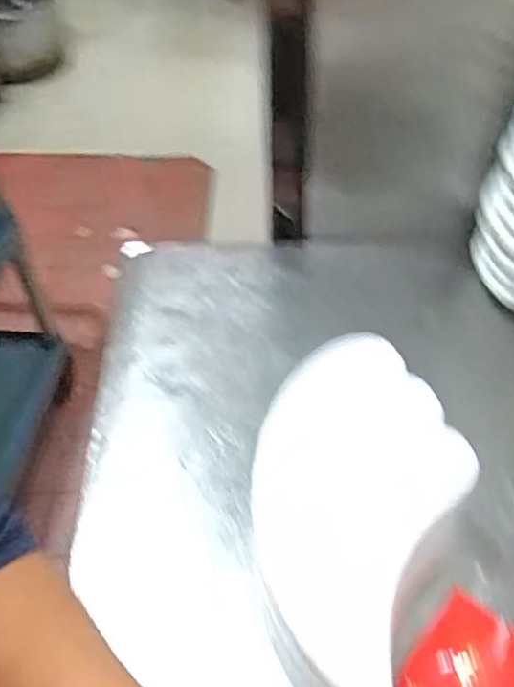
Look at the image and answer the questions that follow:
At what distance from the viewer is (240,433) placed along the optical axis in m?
0.674

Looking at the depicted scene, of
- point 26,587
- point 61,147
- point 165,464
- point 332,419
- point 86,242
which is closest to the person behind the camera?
point 26,587

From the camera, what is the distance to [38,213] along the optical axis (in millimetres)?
2182

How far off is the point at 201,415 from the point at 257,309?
170 mm

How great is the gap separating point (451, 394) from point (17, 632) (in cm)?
60.0

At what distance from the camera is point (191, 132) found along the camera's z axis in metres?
2.550

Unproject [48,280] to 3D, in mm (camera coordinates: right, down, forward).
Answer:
(-629, -189, 2024)

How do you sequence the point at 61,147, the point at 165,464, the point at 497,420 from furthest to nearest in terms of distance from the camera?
1. the point at 61,147
2. the point at 497,420
3. the point at 165,464

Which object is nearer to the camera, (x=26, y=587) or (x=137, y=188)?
(x=26, y=587)

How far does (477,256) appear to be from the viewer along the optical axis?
804 mm

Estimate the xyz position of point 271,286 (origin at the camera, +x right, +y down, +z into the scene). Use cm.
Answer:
(2.0, -7.2, 82.4)

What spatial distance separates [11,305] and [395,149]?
1336 mm

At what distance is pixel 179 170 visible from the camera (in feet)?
7.802

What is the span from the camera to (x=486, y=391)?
77.2 cm

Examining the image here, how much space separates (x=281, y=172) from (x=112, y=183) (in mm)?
1629

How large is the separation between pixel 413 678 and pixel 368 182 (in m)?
0.667

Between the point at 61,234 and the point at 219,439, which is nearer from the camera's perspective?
the point at 219,439

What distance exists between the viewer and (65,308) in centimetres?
192.3

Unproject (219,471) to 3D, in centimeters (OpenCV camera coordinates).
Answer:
(-3.6, 13.0, 64.7)

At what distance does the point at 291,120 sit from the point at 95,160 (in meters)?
1.785

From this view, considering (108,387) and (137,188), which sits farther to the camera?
(137,188)

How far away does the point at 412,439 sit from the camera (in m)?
0.538

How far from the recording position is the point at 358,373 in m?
0.571
